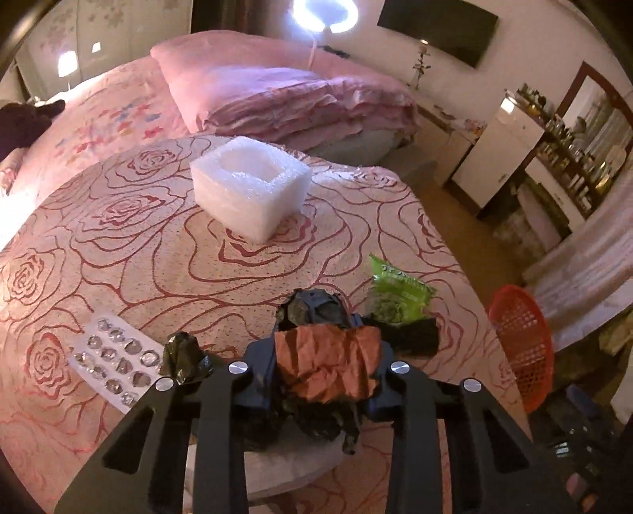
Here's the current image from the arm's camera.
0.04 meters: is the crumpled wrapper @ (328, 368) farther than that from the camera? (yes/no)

yes

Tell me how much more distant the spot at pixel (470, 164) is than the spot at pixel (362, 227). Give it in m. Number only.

0.950

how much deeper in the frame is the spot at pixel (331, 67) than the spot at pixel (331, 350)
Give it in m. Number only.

0.636

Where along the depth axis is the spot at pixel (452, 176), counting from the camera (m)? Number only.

1.315

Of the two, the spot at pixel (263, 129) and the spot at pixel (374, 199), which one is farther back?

spot at pixel (263, 129)

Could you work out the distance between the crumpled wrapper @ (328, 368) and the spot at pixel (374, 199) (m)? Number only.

0.208

